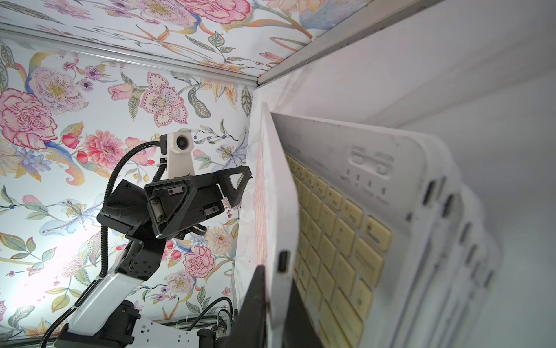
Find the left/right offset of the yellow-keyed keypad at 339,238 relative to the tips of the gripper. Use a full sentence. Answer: The lateral offset of the yellow-keyed keypad at 339,238 from the gripper fingertips is 37 millimetres to the right.
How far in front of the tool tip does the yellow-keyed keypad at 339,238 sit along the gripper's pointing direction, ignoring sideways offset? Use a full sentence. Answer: Depth-wise, along the approach, the yellow-keyed keypad at 339,238 lies in front of the fingers by 19 millimetres.
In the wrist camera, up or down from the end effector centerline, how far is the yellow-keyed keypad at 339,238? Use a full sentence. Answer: In tool coordinates, the vertical delta from the gripper's pointing axis to the yellow-keyed keypad at 339,238 is 6 millimetres up.
